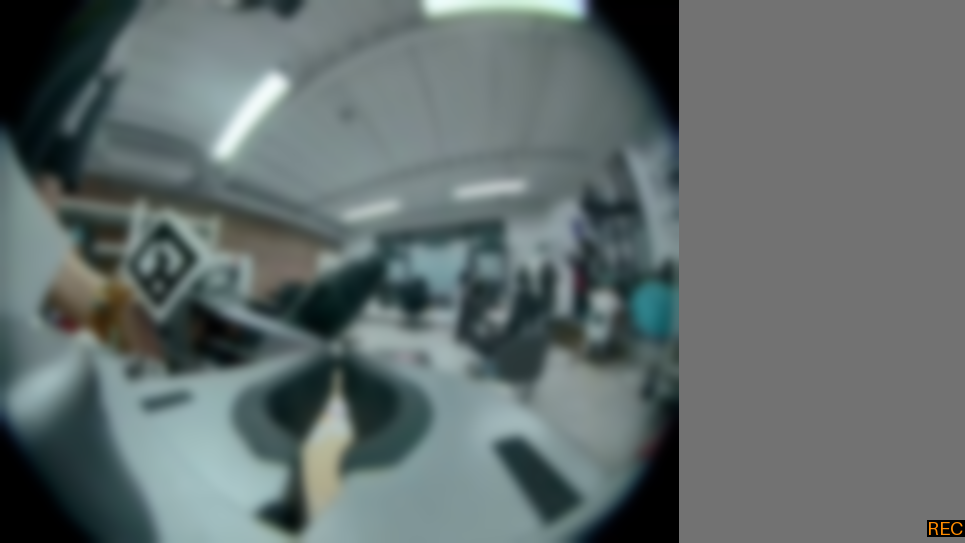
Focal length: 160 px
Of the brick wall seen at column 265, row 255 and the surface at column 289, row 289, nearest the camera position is the surface at column 289, row 289.
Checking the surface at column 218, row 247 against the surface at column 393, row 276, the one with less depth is the surface at column 218, row 247.
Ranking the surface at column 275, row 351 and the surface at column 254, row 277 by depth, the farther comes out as the surface at column 254, row 277.
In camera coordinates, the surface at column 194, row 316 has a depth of 0.10 m.
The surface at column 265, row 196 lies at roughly 3.18 m from the camera.
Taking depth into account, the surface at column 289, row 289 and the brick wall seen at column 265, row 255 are 2.35 m apart.
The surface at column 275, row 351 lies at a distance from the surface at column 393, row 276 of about 4.74 m.
